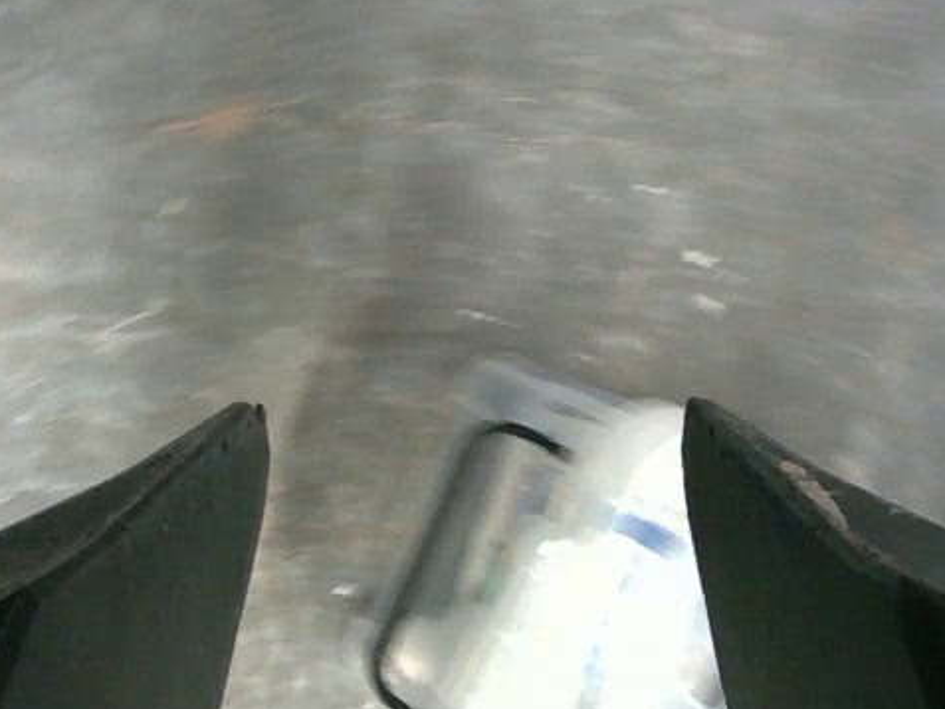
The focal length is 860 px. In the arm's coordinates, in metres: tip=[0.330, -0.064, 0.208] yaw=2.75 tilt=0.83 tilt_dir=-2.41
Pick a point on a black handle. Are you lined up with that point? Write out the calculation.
Black handle: at (496, 428)
Spot straight below the gripper: (255, 289)
Offset right in the image ≈ 0.104 m
Offset up in the image ≈ -0.069 m
Image right, in the arm's axes = (cos(yaw), sin(yaw)) = (cos(2.75), sin(2.75)) = (-0.924, 0.382)
Image up, in the arm's axes = (-sin(yaw), cos(yaw)) = (-0.382, -0.924)
Move = offset right × image right + offset up × image up = 0.104 × (-0.924, 0.382) + (-0.069) × (-0.382, -0.924) = (-0.070, 0.103) m
Target = tip + move = (0.330, -0.064) + (-0.070, 0.103) = (0.260, 0.039) m
Length of the move = √((-0.070)² + 0.103²) = 0.125 m
Lined up (within 0.02 m)? 0.125 ≥ 0.02, so no
